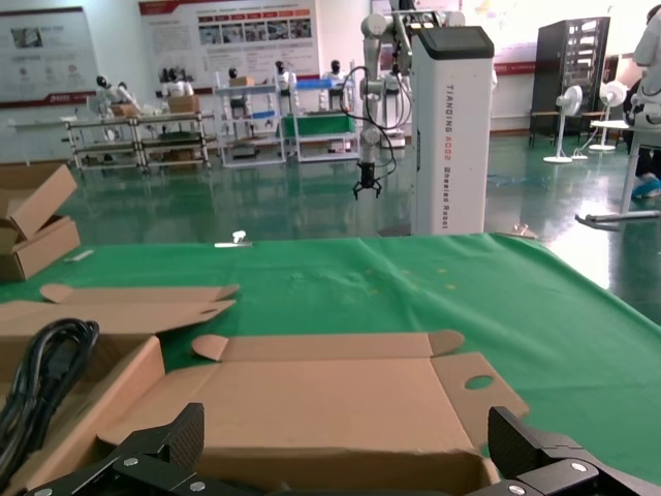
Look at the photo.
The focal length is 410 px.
Relative to the camera, the spot at (160, 423) sits at a depth of 0.32 meters.
The estimated depth of the spot at (174, 57) from the camera is 6.30 meters.
Measured from the camera, the spot at (592, 225) is 2.76 meters away.
Along the camera's viewing axis, the spot at (154, 278) is 0.67 meters out.
In this photo, of the spot at (112, 189) and the spot at (327, 372), the more distant one is the spot at (112, 189).
Relative to the camera, the spot at (270, 51) sits at a depth of 6.30 meters.
